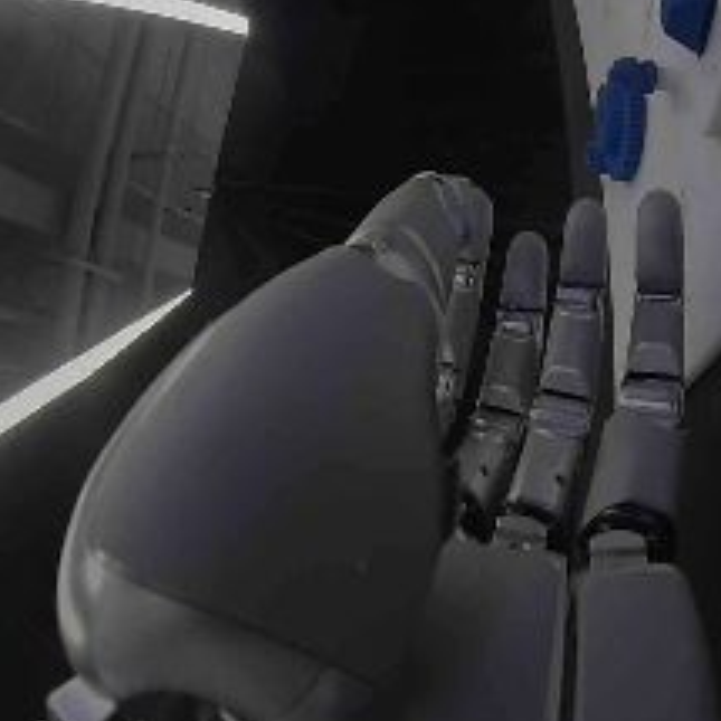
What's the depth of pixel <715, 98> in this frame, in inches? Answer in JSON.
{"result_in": 3.7}
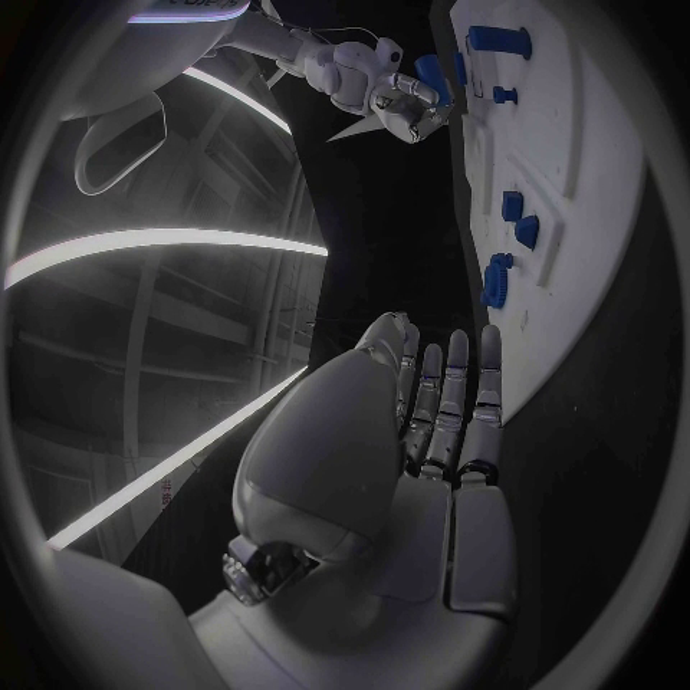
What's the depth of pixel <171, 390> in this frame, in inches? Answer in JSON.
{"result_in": 67.7}
